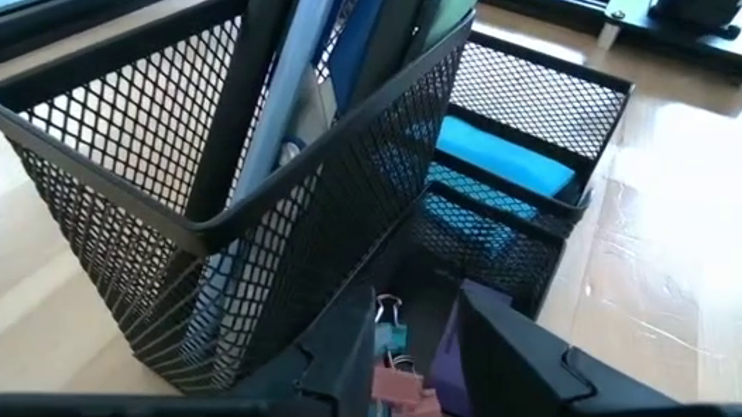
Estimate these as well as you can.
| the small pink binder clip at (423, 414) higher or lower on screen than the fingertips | lower |
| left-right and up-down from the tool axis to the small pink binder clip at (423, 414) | right: 6 mm, down: 47 mm |
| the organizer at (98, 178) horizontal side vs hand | left |
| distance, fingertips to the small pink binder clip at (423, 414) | 51 mm |
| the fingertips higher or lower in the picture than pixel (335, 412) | higher |
